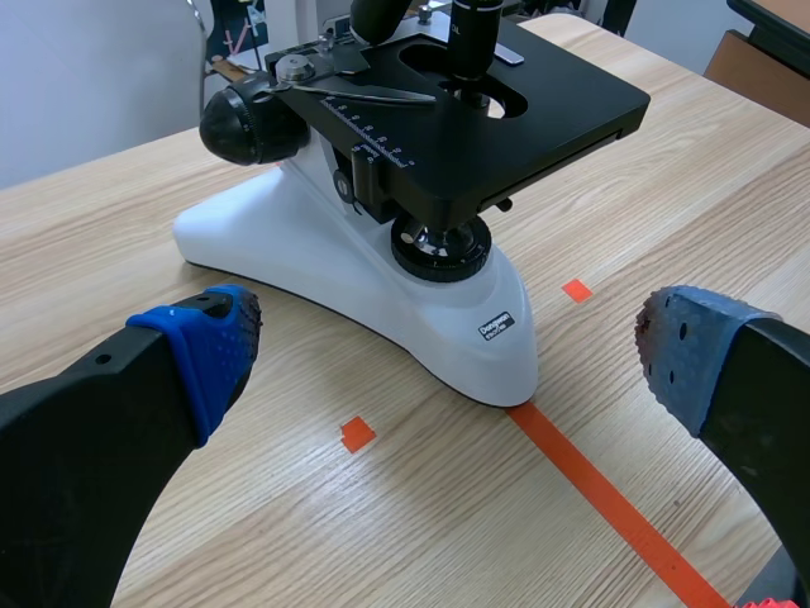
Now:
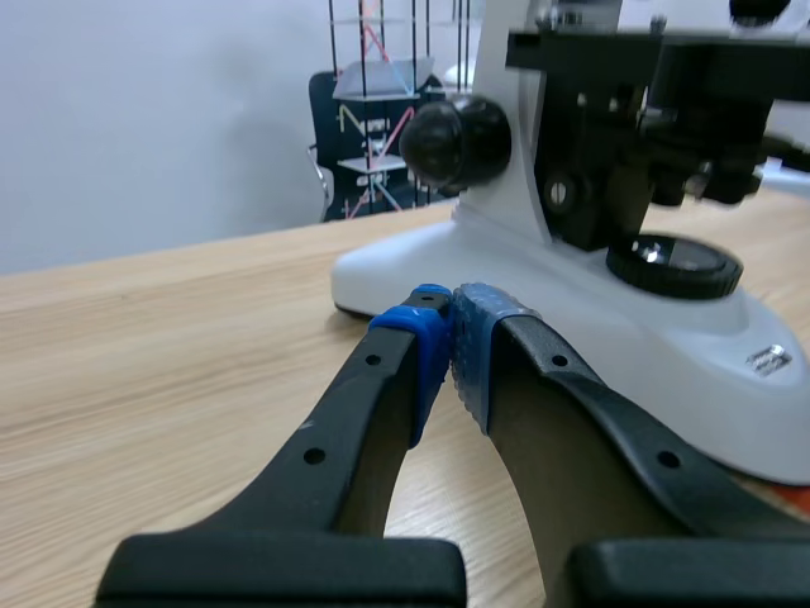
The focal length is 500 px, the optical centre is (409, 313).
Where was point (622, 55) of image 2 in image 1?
[338, 132]
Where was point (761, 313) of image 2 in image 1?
[506, 277]
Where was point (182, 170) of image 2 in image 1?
out of view
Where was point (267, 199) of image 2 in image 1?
[137, 27]
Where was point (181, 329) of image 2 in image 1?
[47, 293]
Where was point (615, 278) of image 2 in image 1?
[392, 257]
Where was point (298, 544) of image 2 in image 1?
on the gripper
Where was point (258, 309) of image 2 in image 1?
[117, 261]
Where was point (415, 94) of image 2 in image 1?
out of view
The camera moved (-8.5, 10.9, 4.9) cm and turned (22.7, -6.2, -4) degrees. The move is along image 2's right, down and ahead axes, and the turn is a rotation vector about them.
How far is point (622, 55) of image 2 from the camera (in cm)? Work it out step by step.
Match in image 1: (338, 132)
Lens distortion: small
With the camera's turn undone = (338, 132) rotated by (-22.7, 6.2, 4) degrees = (401, 336)
Shift in y = 336 − 55 = 281 px
Pixels from centre = 336 − 313 = 23 px
Depth = (focal length × move down − pixels from centre × move ahead) / shift = (500 × 10.9 − 23 × 4.9) / 281 = (5450 − 112.7) / 281 = 5337.3 / 281 = 19.0 cm
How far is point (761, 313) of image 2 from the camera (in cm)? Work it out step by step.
Match in image 1: (506, 277)
Lens distortion: small
With the camera's turn undone = (506, 277) rotated by (-22.7, 6.2, 4) degrees = (567, 493)
Shift in x = 567 − 761 = -194 px
Pixels from centre = 567 − 409 = 158 px
Depth = (focal length × move right − pixels from centre × move ahead) / shift = (500 × (-8.5) − 158 × 4.9) / (-194) = (-4250 − 774.2) / (-194) = -5024.2 / (-194) = 25.9 cm
